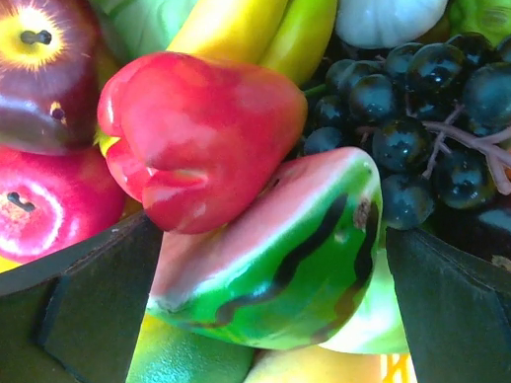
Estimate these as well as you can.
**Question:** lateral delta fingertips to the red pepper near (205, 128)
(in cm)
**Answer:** 1.9 centimetres left.

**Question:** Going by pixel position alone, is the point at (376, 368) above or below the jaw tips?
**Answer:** In the shot, the point at (376, 368) is below the jaw tips.

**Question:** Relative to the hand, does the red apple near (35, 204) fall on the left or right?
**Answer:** Pretty sure it's left.

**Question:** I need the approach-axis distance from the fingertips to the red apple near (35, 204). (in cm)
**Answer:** It's 3.2 centimetres.

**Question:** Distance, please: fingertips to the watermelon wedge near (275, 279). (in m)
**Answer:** Something like 0.042 metres.

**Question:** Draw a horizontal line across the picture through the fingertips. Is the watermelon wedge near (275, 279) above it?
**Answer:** No.

